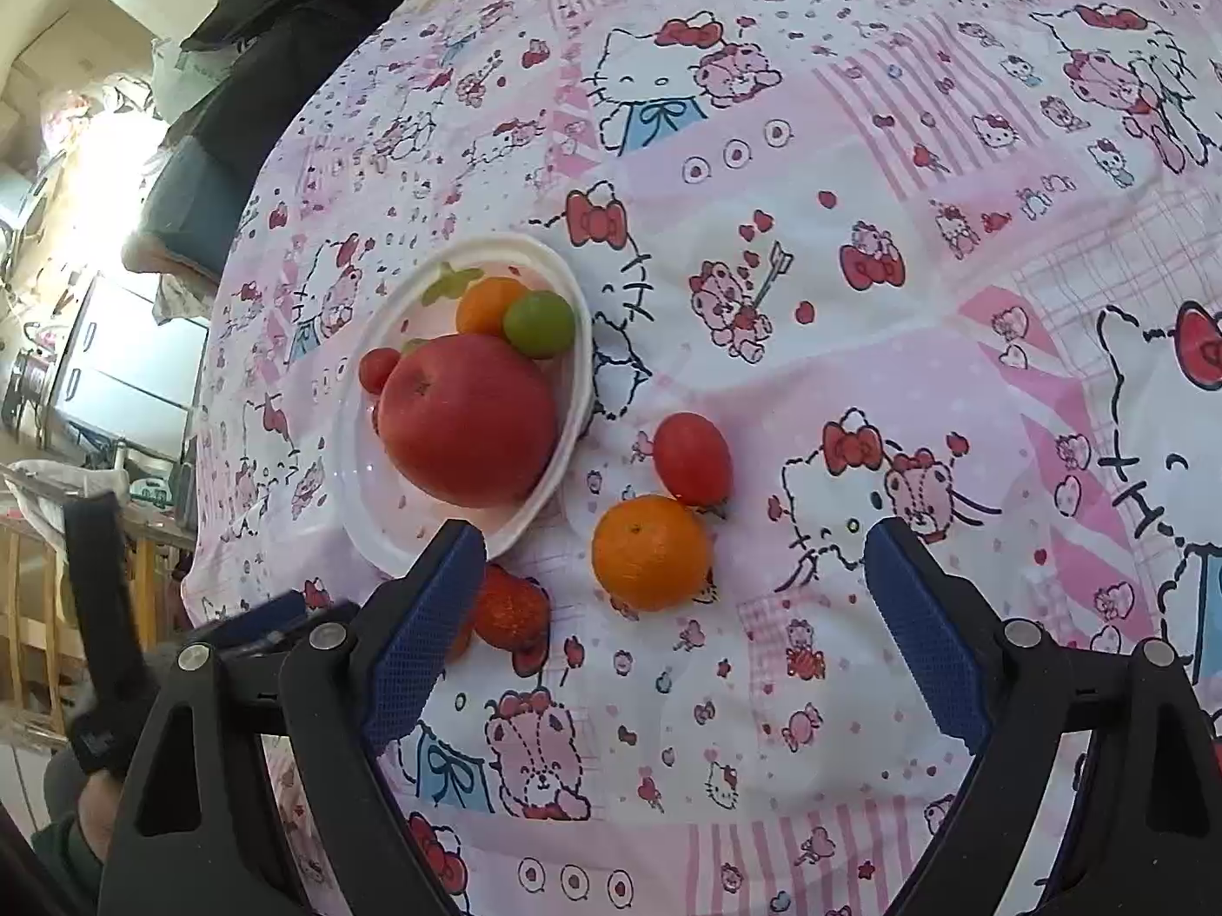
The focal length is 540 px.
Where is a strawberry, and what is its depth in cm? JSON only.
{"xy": [509, 613], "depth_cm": 19.8}
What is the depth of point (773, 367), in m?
0.213
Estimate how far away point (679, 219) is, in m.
0.247
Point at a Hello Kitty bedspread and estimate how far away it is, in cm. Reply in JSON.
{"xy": [929, 153], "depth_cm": 19.8}
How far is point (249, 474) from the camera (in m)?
0.350
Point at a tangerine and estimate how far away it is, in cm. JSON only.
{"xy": [649, 546], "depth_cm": 17.9}
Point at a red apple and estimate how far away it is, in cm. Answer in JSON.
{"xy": [466, 412], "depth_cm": 20.8}
